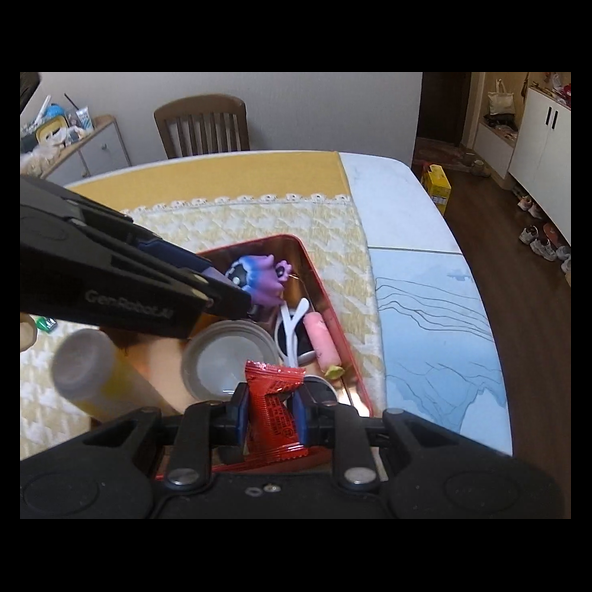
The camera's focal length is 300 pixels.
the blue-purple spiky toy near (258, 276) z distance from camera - 23.6 centimeters
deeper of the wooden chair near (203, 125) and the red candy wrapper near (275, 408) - The wooden chair
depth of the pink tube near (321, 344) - 22.8 centimeters
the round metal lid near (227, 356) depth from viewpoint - 22.3 centimeters
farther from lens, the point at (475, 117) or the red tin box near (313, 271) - The point at (475, 117)
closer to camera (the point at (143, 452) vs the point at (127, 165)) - The point at (143, 452)
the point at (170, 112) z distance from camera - 96.9 centimeters
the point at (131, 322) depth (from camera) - 9.0 centimeters
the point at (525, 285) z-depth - 128.3 centimeters
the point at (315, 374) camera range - 22.5 centimeters
